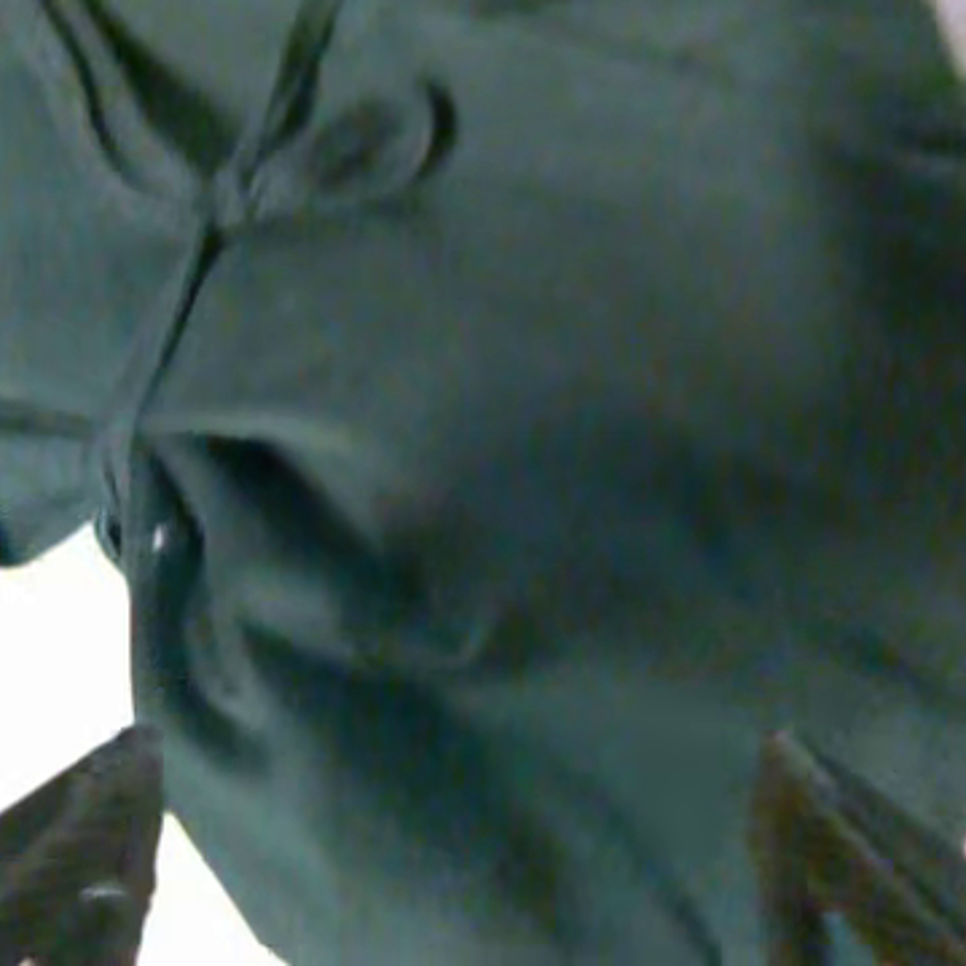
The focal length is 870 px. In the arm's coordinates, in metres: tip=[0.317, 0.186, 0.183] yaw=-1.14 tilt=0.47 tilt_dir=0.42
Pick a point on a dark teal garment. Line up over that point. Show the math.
Dark teal garment: pixel (599, 366)
Spot straight below the gripper: (454, 688)
Offset right in the image ~ 0.027 m
Offset up in the image ~ 0.059 m
Image right, in the arm's axes = (cos(yaw), sin(yaw)) = (cos(-1.14), sin(-1.14)) = (0.418, -0.909)
Image up, in the arm's axes = (-sin(yaw), cos(yaw)) = (0.909, 0.418)
Move = offset right * image right + offset up * image up = 0.027 * (0.418, -0.909) + 0.059 * (0.909, 0.418) = (0.065, 0.000) m
New position = tip + move = (0.317, 0.186) + (0.065, 0.000) = (0.382, 0.186) m
Length of the move = sqrt(0.065**2 + 0.000**2) = 0.065 m
Lined up to begin with (within 0.02 m)? 0.065 >= 0.02, so no
